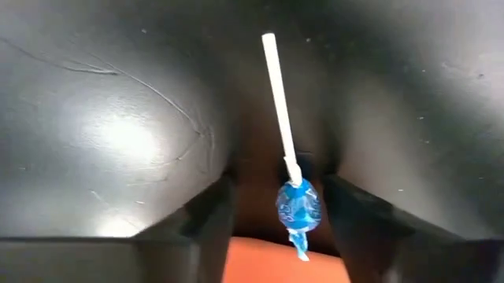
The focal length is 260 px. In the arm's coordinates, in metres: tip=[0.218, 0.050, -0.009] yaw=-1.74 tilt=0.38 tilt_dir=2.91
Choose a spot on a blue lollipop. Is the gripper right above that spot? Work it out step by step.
Blue lollipop: pixel (298, 203)
Going straight down, the gripper lands at: (280, 186)
Gap right in the image ≈ 0.005 m
Gap up in the image ≈ 0.006 m, after correcting for the viewing angle (in raw pixels, the point is below the landing spot)
Image right, in the arm's axes = (cos(yaw), sin(yaw)) = (cos(-1.74), sin(-1.74)) = (-0.168, -0.986)
Image up, in the arm's axes = (-sin(yaw), cos(yaw)) = (0.986, -0.168)
Move = gap right × image right + gap up × image up = 0.005 × (-0.168, -0.986) + 0.006 × (0.986, -0.168) = (0.005, -0.006) m
Target = tip + move = (0.218, 0.050) + (0.005, -0.006) = (0.223, 0.044) m
Distance to move = √(0.005² + (-0.006)²) = 0.008 m
Lined up (within 0.02 m)? 0.008 < 0.02, so yes
